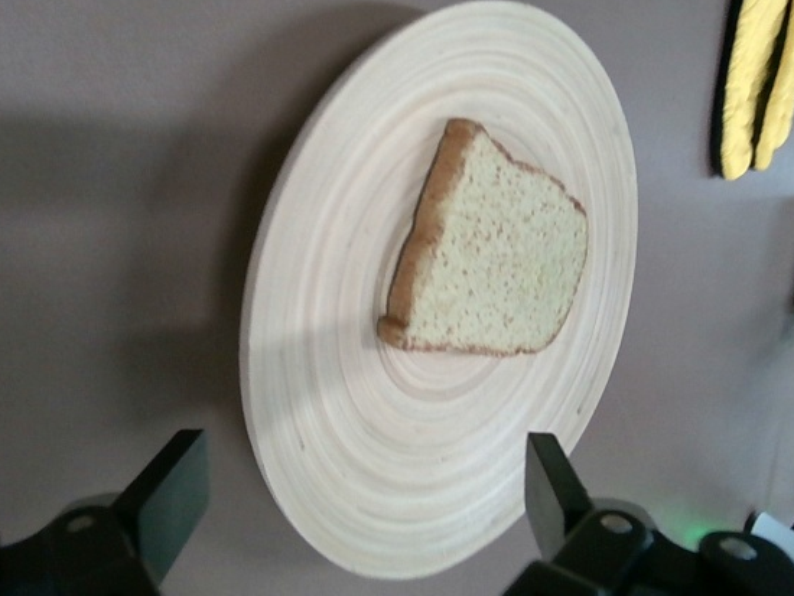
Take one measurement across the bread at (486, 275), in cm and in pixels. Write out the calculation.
Actual span: about 10.8 cm
Endpoints: (461, 351), (525, 163)
Span in pixels = sqrt((525 - 461)^2 + (351 - 163)^2) = 199 px
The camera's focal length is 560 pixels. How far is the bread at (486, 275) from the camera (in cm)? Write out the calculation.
Depth = focal length * actual span / span in pixels = 560 * 10.8 / 199 = 30.4 cm
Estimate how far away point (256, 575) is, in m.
0.278
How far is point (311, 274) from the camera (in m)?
0.232
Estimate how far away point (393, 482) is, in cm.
29.6
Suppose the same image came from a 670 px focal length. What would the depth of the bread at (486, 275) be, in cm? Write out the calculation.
Depth = focal length * actual span / span in pixels = 670 * 10.8 / 199 = 36.4 cm
